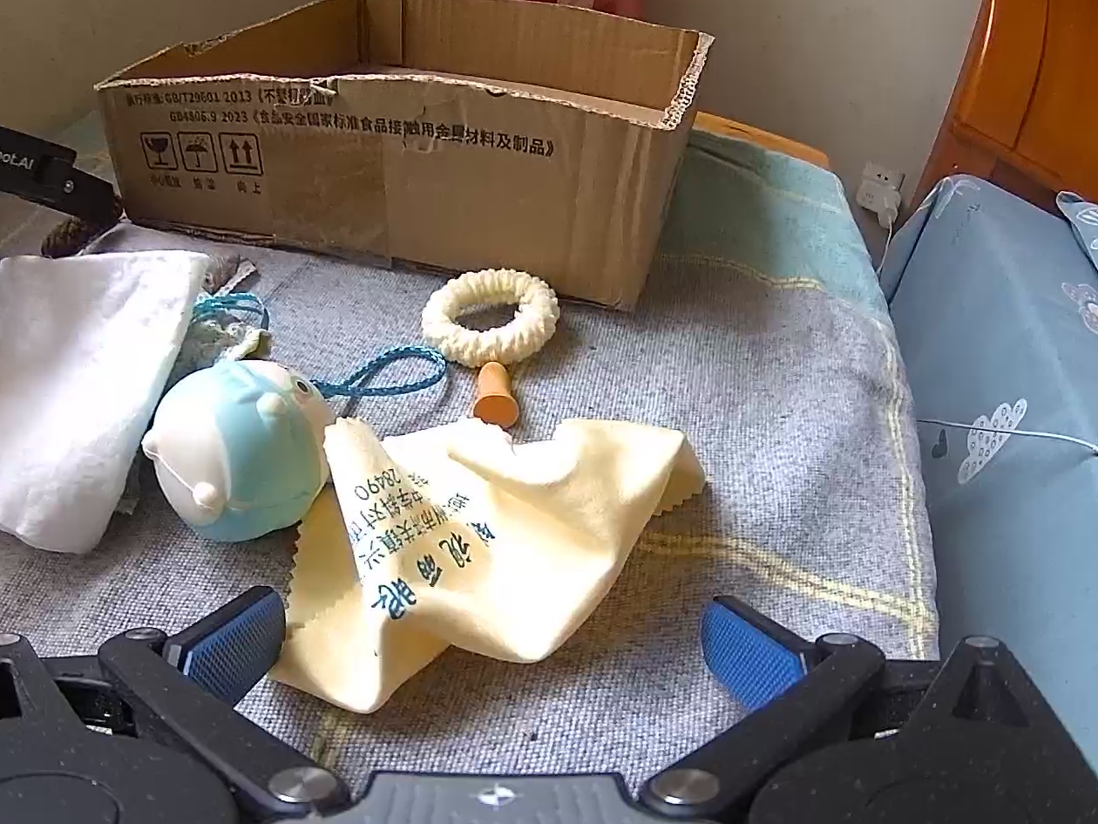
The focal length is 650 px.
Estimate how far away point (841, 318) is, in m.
0.25
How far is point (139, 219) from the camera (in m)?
0.27
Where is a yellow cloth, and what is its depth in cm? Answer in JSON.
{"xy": [447, 534], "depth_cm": 14.0}
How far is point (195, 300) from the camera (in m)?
0.17
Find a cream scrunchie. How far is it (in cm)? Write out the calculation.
Location: (529, 330)
Edges: (422, 323), (558, 311)
Apparent size = √((558 − 422)² + (323 − 311)²) = 137 px
Physical size ≈ 4.7 cm
Depth = focal length × physical size / apparent size = 650 × 4.7 / 137 = 22.3 cm
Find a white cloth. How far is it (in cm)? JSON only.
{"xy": [36, 425], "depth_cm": 15.9}
